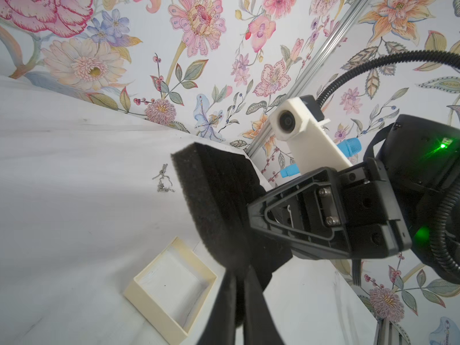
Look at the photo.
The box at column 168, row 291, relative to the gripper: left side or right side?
left
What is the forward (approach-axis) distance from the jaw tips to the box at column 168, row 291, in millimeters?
99
